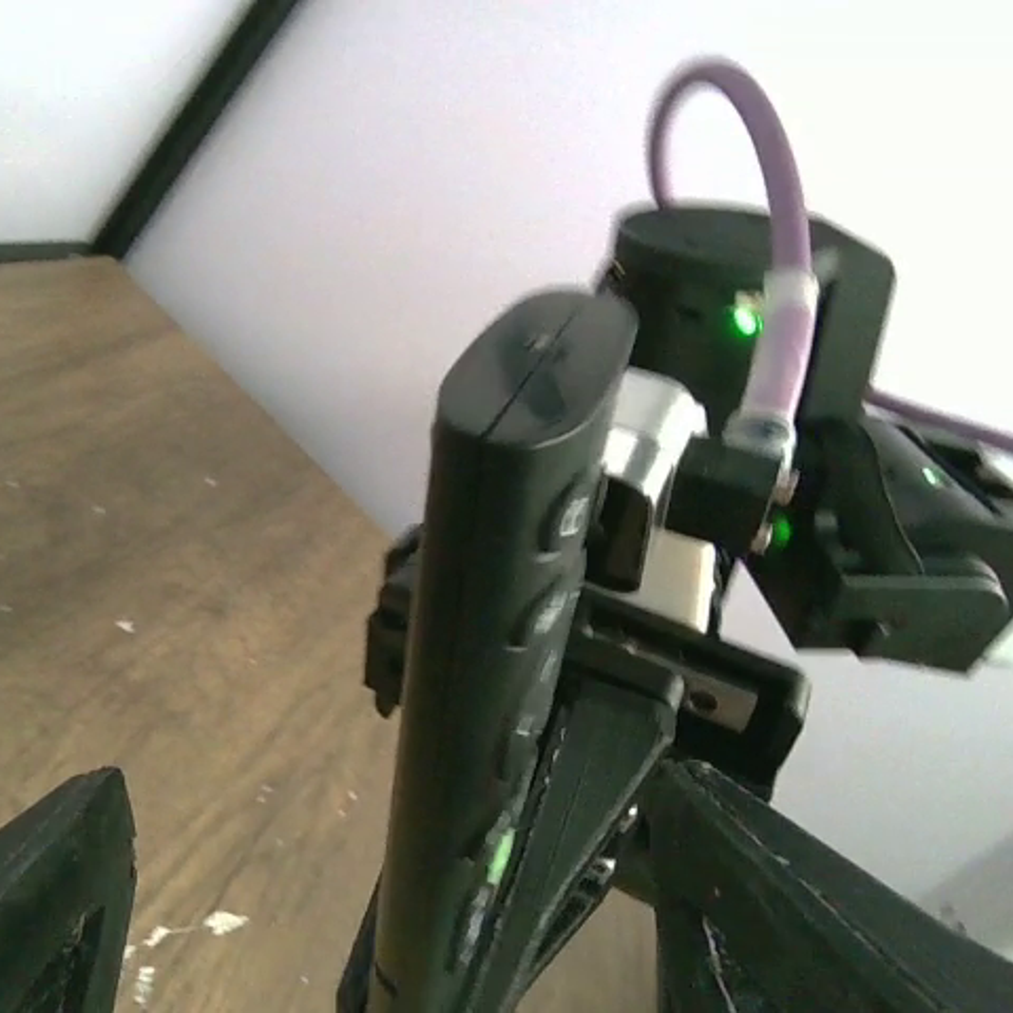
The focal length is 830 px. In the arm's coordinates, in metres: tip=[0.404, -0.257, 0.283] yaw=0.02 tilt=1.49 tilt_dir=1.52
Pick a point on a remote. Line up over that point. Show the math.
Remote: pixel (528, 395)
Where the gripper would land: (389, 815)
Error right in the picture ≈ -0.022 m (measured parallel to the ground, though from here the point appears right of the landing spot)
Error up in the picture ≈ 0.005 m
Picture right, in the arm's axes = (cos(yaw), sin(yaw)) = (cos(0.02), sin(0.02)) = (1.000, 0.020)
Picture up, in the arm's axes = (-sin(yaw), cos(yaw)) = (-0.020, 1.000)
Move = error right * picture right + error up * picture up = -0.022 * (1.000, 0.020) + 0.005 * (-0.020, 1.000) = (-0.022, 0.005) m
Target = tip + move = (0.404, -0.257) + (-0.022, 0.005) = (0.382, -0.252) m
Distance to move = sqrt((-0.022)^2 + 0.005^2) = 0.023 m
Lined up before moving (within 0.02 m)? 0.023 >= 0.02, so no
